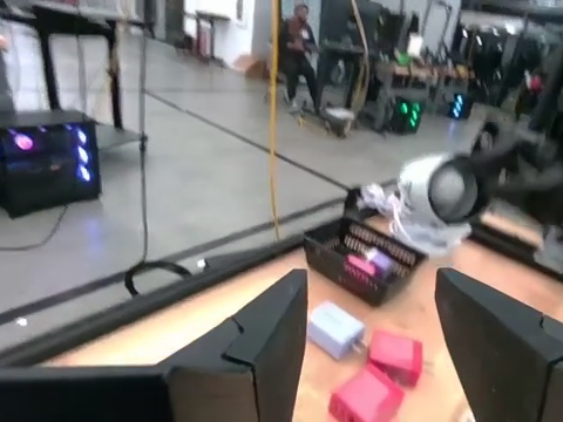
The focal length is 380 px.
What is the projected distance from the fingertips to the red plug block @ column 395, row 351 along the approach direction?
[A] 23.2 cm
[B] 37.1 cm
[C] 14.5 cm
A
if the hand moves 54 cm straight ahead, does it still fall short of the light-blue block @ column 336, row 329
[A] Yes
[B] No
B
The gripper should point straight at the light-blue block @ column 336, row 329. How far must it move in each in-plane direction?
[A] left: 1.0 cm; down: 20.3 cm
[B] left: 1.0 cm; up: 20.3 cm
A
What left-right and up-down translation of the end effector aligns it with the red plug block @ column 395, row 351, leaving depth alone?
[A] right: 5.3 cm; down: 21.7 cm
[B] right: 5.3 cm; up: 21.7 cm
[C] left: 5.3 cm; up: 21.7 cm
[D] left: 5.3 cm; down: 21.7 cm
A
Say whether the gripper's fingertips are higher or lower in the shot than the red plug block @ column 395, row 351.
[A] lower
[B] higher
B
